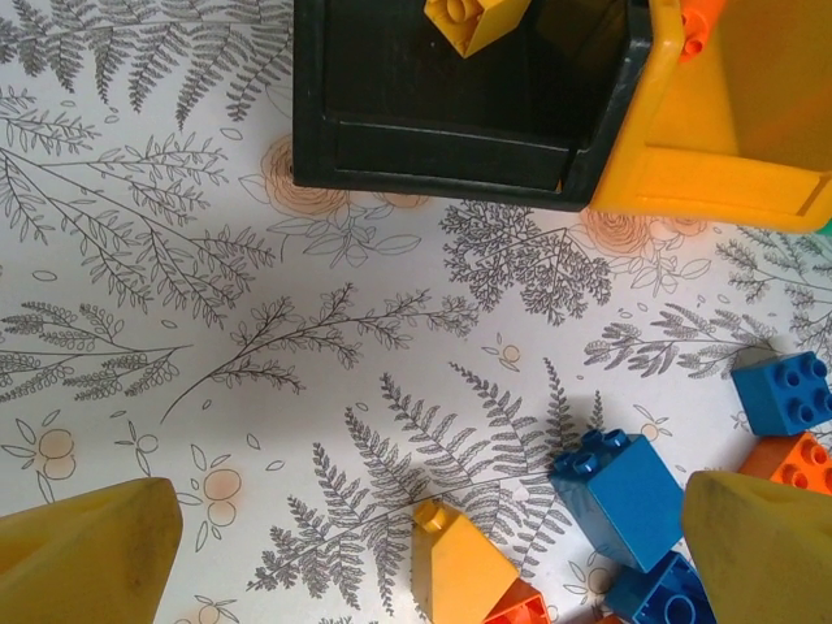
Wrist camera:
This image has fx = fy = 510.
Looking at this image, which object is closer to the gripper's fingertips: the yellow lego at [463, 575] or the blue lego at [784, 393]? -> yellow lego
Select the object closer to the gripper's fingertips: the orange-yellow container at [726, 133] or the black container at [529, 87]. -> black container
